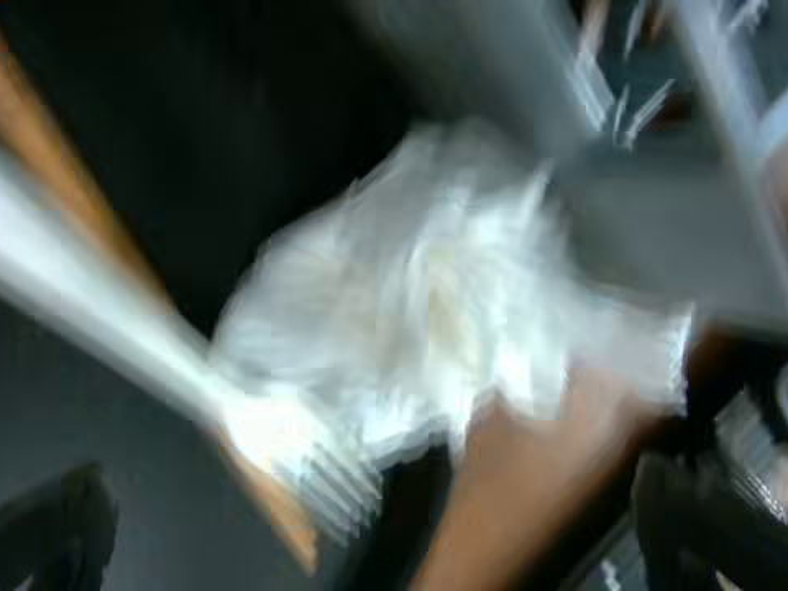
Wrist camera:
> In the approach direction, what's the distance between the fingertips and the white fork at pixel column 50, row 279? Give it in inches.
2.6 inches ahead.
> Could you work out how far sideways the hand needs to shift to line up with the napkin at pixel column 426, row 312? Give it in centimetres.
My estimate is 1.4 centimetres right.
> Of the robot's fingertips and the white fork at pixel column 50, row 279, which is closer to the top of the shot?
The white fork at pixel column 50, row 279 is nearer the top of the shot than the robot's fingertips.
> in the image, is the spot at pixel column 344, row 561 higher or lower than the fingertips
The spot at pixel column 344, row 561 is lower in the image.
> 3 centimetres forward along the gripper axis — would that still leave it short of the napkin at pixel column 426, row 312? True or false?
True.
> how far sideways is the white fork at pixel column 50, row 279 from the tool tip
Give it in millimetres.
93 millimetres left to line up with the white fork at pixel column 50, row 279.
